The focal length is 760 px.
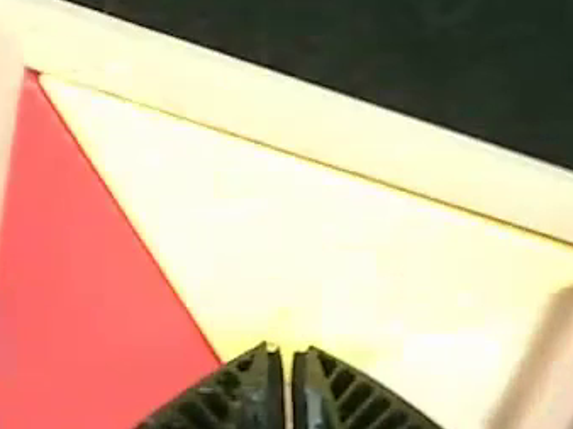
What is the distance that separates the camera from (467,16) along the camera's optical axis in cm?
12.3

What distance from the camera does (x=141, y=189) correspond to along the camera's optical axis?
0.135 m

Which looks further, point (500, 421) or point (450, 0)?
point (500, 421)

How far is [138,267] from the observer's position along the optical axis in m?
0.140

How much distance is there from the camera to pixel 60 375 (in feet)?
0.489

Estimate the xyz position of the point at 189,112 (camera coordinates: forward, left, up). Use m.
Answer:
(0.130, 0.016, 0.017)

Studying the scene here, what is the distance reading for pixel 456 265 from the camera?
0.448ft

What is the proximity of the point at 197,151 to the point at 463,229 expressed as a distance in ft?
0.157

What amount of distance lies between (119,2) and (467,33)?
0.055 metres

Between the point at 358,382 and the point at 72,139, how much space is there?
62 millimetres

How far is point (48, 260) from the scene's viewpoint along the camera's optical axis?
0.460 feet

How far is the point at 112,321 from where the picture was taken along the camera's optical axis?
14.4 centimetres

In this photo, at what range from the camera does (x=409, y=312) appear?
0.462 feet

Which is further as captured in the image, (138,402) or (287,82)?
(138,402)

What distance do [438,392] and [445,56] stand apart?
6.5cm

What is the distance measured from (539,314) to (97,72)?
0.088m

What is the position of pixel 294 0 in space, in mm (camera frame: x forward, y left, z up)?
(124, -1, 33)

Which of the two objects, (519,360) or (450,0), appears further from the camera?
(519,360)

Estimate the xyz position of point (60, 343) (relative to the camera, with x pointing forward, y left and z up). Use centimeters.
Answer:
(14.7, 4.2, -2.4)

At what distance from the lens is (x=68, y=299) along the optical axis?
0.469ft

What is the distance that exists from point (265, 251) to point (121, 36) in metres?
0.042
